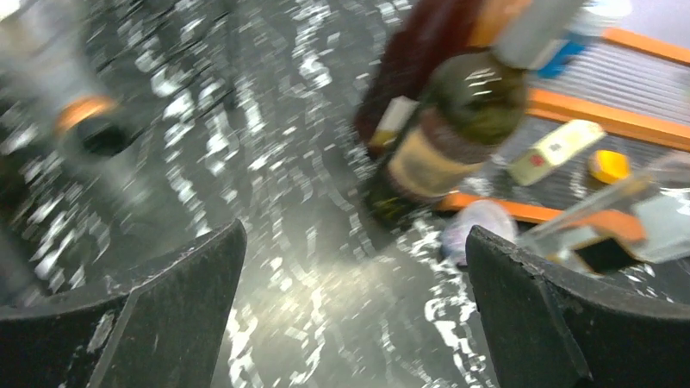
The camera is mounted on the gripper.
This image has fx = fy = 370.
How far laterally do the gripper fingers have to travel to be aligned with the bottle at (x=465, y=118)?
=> 0.074 meters to the right or so.
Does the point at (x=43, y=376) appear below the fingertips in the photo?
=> Yes.
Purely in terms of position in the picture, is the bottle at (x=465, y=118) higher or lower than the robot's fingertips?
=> The bottle at (x=465, y=118) is higher in the picture.
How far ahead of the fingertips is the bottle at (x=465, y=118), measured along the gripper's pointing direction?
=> Around 0.111 meters forward.
